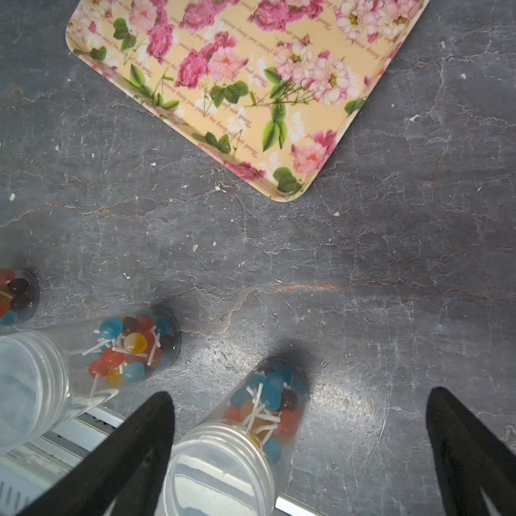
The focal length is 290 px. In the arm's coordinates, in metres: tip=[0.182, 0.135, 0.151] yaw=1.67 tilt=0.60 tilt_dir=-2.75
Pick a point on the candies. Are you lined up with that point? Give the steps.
Candies: at (270, 402)
Where the gripper would land if it went straight down: (332, 337)
Gap right in the picture: about -0.036 m
Gap up in the picture: about -0.031 m
Picture right, in the arm's axes = (cos(yaw), sin(yaw)) = (cos(1.67), sin(1.67)) = (-0.099, 0.995)
Picture up, in the arm's axes = (-sin(yaw), cos(yaw)) = (-0.995, -0.099)
Move = gap right * picture right + gap up * picture up = -0.036 * (-0.099, 0.995) + (-0.031) * (-0.995, -0.099) = (0.034, -0.033) m
New position = tip + move = (0.182, 0.135) + (0.034, -0.033) = (0.216, 0.102) m
Distance to move = sqrt(0.034^2 + (-0.033)^2) = 0.047 m
Lined up (within 0.02 m)? 0.047 >= 0.02, so no
